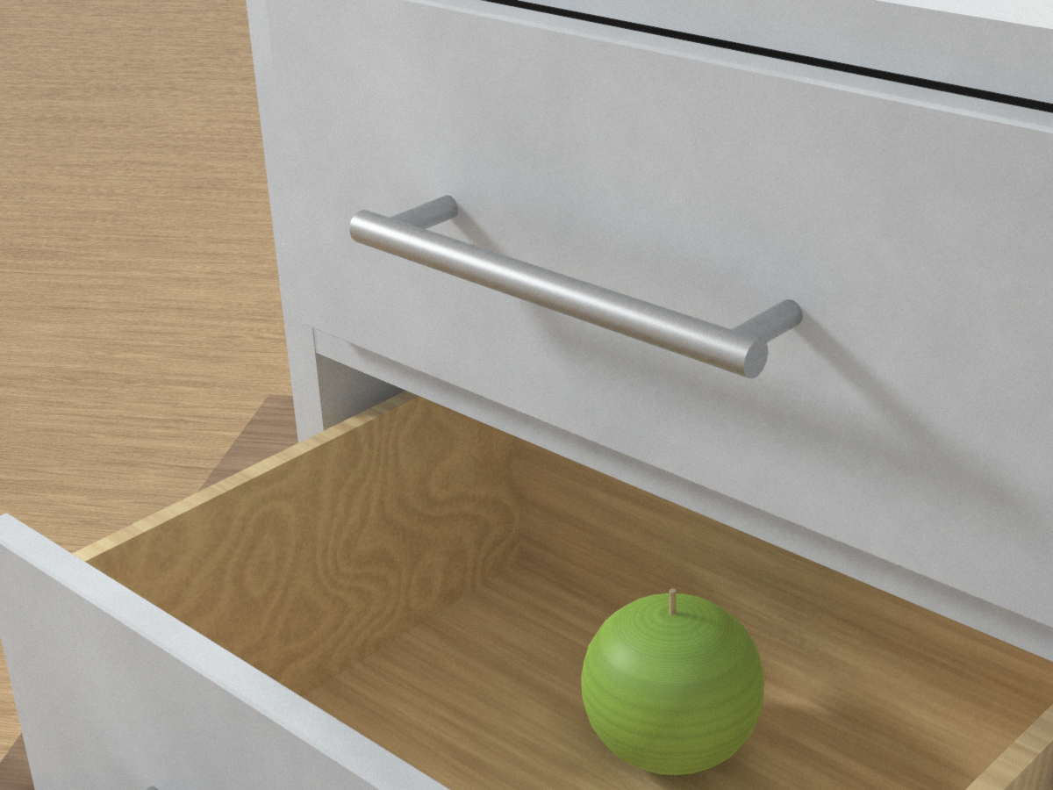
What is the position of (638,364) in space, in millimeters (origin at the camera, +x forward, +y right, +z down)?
(518, 35, -9)

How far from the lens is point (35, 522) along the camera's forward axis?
2.490m

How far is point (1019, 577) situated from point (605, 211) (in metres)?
0.161

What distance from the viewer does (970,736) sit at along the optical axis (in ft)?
2.022

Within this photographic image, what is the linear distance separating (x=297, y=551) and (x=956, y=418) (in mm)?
304

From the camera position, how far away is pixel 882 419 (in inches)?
18.06

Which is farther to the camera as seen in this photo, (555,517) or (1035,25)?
(555,517)

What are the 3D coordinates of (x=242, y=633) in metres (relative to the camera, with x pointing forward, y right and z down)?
(0.649, -0.111, 0.093)

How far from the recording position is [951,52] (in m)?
0.416

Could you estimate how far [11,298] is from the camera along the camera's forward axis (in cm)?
325.0

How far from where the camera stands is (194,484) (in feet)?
8.446

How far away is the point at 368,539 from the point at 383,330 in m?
0.118

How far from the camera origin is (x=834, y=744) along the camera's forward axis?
645mm

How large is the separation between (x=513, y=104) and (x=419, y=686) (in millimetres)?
276

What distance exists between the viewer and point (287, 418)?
951 mm

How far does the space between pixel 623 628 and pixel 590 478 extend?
4.29 inches

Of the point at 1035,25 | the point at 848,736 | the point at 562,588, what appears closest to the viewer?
the point at 1035,25

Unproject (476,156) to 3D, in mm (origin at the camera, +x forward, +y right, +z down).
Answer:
(535, -16, -77)

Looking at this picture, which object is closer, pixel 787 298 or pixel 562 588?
pixel 787 298

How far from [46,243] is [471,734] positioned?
9.996 feet

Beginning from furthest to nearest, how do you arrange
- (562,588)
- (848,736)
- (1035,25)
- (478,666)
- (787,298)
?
(562,588), (478,666), (848,736), (787,298), (1035,25)

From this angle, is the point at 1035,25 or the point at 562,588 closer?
the point at 1035,25

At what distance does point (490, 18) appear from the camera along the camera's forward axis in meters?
0.508
